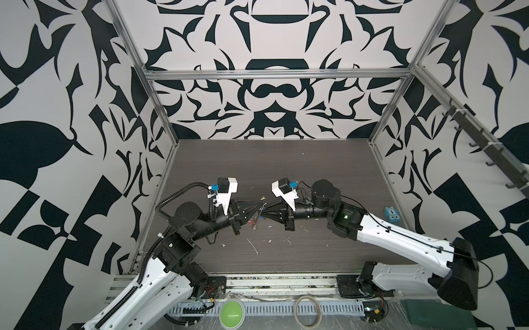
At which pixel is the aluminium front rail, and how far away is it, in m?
(312, 286), 0.766 m
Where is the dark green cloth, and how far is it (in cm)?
(423, 314), 68.7 cm
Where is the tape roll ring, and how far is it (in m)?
(320, 312), 0.690 m
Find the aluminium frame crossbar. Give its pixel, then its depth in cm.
(146, 73), 92.7 cm
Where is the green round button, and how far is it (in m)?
(232, 313), 0.694 m
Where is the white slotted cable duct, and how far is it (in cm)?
(177, 308), 71.5 cm
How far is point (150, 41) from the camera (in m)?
0.85
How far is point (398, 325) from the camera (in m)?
0.69
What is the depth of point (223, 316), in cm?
68.9
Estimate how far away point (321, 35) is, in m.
0.84
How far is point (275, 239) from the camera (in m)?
0.87
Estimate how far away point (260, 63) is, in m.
0.92
